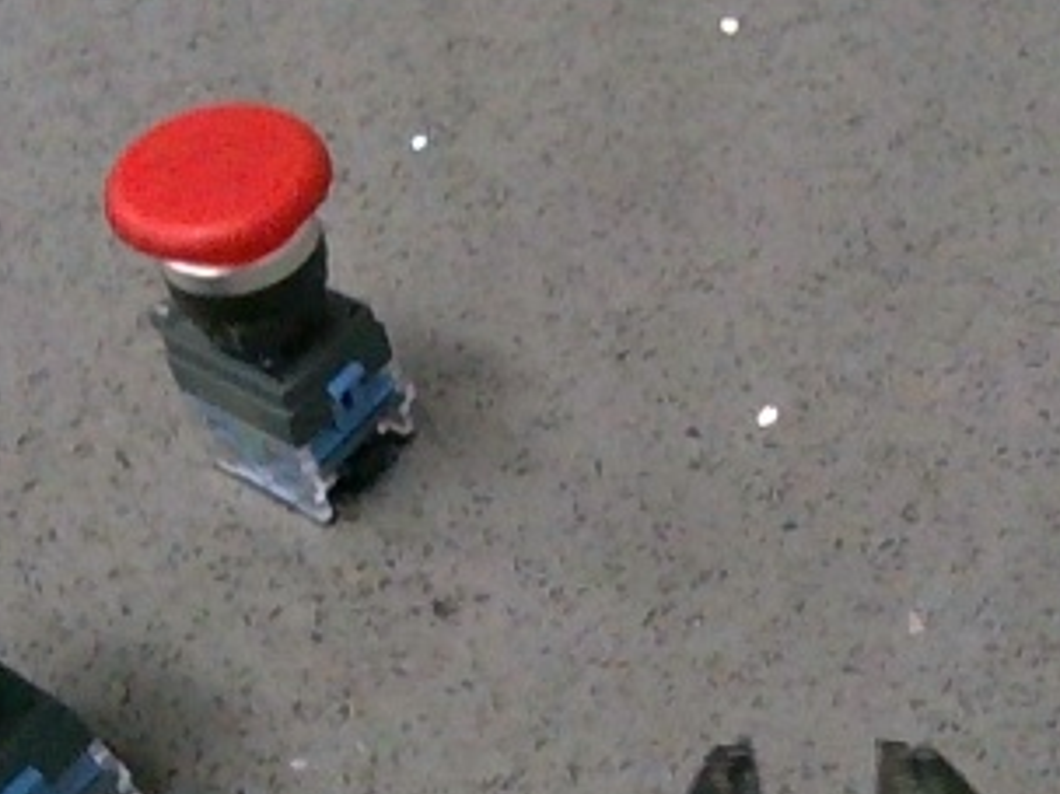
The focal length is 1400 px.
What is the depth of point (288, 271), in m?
0.240
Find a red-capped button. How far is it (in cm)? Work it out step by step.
Pixel: (218, 187)
Edge pixels: (110, 183), (327, 183)
Size in the image = 327 - 110 = 217 px
Real size ≈ 3.6 cm
Distance from the camera = focal length * real size / size in the image = 1400 * 3.6 / 217 = 23.2 cm
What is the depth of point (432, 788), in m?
0.243
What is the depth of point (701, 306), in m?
0.315
